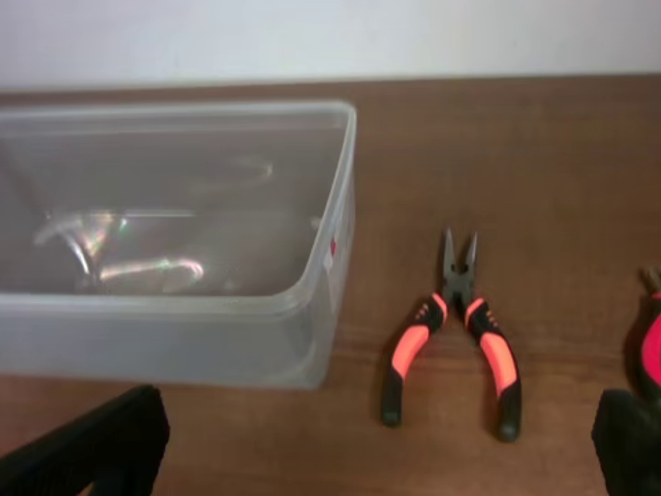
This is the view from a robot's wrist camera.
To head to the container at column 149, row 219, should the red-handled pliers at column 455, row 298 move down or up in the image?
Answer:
Up.
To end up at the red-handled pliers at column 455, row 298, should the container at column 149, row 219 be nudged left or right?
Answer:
Right.
